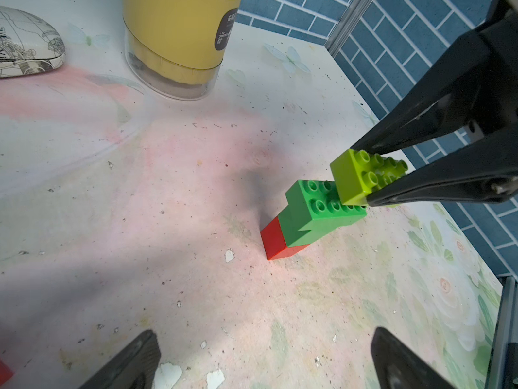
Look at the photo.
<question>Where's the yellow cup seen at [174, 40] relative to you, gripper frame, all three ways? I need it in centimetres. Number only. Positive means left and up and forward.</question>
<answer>[8.7, 12.6, 19.8]</answer>
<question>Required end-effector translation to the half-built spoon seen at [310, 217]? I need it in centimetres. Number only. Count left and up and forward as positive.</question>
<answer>[-3.2, 1.2, 7.1]</answer>
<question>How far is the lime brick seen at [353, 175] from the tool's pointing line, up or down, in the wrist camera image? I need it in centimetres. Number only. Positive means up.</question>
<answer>4.0</answer>
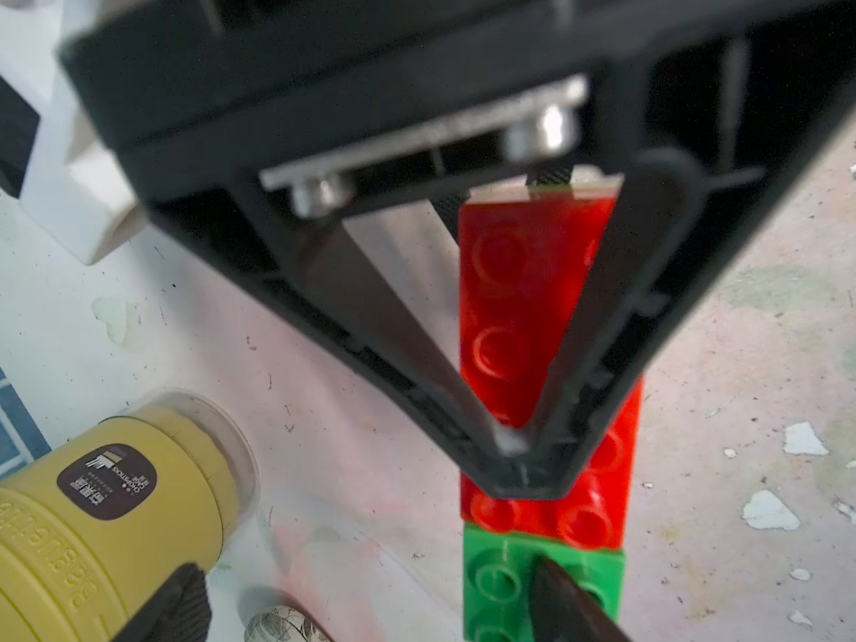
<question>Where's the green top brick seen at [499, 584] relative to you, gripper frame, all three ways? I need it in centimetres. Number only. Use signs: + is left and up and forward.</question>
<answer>[-2.9, -0.6, 0.1]</answer>
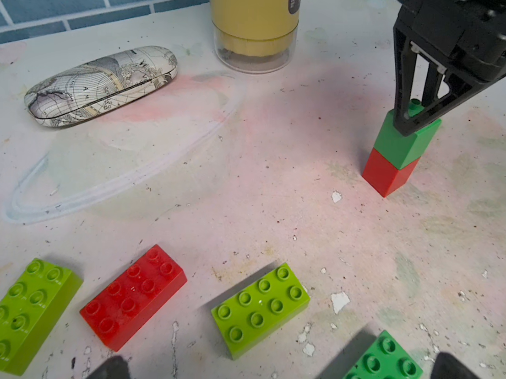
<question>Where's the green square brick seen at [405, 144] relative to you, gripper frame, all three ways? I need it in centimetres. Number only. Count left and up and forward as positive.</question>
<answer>[-10.3, 0.1, 17.4]</answer>
